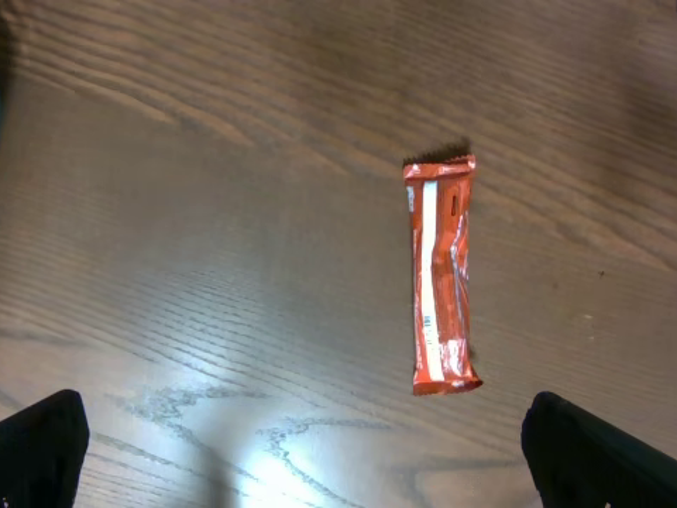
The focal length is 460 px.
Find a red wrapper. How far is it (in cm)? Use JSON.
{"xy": [439, 182], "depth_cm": 34.2}
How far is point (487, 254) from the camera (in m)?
0.359
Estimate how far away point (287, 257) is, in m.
0.356
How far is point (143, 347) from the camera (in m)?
0.359
